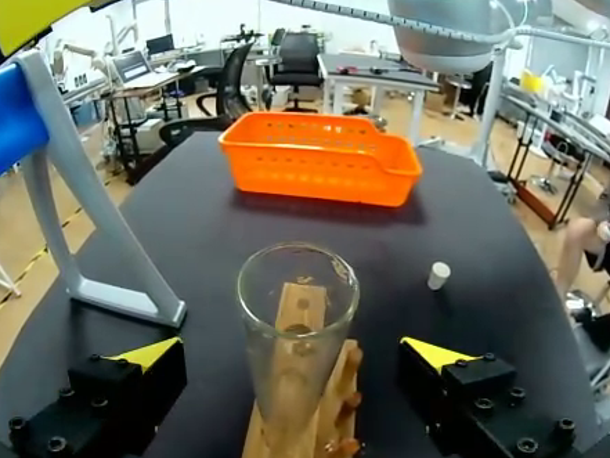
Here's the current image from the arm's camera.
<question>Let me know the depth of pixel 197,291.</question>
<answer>29.8cm</answer>
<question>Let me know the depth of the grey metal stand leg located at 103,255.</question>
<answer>33.0cm</answer>
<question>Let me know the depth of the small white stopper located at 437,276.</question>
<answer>29.6cm</answer>
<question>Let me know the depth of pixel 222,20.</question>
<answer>410.4cm</answer>
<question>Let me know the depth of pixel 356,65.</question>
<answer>178.8cm</answer>
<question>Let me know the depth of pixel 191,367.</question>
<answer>22.9cm</answer>
